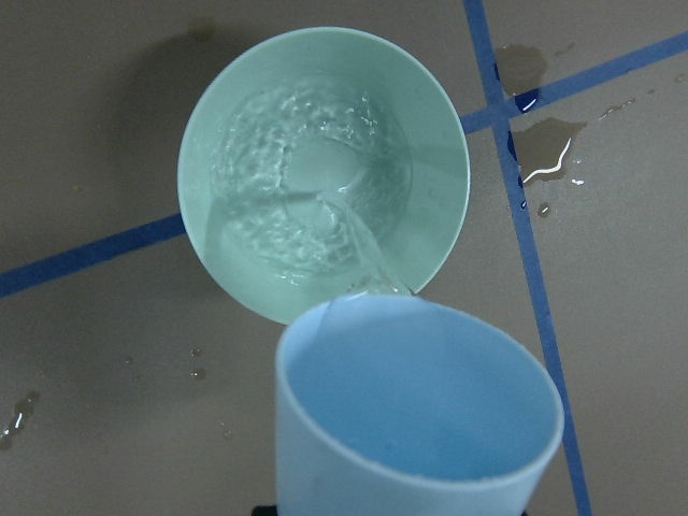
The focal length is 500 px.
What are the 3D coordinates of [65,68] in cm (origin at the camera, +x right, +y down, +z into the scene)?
(-11.6, -7.8, 20.5)

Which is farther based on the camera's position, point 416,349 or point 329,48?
point 329,48

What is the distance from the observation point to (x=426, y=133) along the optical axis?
22.0cm

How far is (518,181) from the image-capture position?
0.884 feet

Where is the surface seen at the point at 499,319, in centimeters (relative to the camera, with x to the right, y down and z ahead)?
(8.9, 3.6, 28.4)

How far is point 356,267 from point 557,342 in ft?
0.472

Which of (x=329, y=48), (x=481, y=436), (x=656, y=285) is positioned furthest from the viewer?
(x=656, y=285)

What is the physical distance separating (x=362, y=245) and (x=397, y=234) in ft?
0.059

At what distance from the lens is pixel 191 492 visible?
0.844 ft

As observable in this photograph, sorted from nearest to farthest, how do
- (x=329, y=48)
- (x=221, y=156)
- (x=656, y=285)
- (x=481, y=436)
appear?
(x=481, y=436), (x=329, y=48), (x=221, y=156), (x=656, y=285)

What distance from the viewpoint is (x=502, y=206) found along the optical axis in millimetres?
270

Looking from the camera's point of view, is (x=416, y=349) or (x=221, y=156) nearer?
(x=416, y=349)

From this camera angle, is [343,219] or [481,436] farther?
[343,219]

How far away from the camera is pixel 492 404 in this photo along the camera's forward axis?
14.0 centimetres

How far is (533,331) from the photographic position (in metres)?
0.292

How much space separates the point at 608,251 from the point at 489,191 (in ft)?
0.293

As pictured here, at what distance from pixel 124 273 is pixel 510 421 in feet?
0.579

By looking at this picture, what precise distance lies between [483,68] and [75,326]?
233mm

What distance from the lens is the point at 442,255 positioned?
0.708ft

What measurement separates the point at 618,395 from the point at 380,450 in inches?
9.48

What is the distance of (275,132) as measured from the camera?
0.227m

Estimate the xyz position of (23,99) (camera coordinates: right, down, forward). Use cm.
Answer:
(-13.3, -6.5, 20.4)

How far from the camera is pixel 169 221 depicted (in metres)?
0.228
